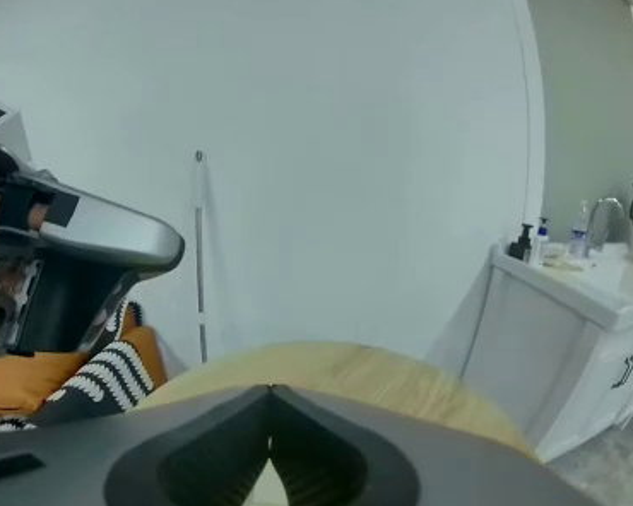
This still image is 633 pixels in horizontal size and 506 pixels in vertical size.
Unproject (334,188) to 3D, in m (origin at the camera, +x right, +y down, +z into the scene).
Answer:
(0.054, -0.187, 0.747)

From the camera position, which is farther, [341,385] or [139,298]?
[139,298]

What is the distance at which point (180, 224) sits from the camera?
0.734 m

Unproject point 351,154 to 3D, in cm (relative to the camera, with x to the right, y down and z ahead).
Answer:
(10.5, -28.3, 72.8)

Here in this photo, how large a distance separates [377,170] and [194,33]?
70.8 centimetres

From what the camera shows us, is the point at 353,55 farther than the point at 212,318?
No

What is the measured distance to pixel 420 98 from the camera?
0.702 m

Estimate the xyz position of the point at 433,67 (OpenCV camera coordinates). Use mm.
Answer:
(375, -566, 681)

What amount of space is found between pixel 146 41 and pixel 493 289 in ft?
4.764

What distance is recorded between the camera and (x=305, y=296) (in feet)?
2.678

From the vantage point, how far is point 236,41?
62.1 centimetres

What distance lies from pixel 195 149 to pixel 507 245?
1075 mm

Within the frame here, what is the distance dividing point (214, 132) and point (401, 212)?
60.5 centimetres

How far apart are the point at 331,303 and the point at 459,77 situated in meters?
0.834

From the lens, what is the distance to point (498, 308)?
86.5 cm

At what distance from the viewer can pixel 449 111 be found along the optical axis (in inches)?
28.22

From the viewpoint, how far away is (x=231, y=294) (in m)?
0.797

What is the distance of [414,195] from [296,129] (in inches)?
15.78

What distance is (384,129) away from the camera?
717 millimetres

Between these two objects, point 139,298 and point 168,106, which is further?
point 139,298

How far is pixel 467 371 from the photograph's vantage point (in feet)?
3.064
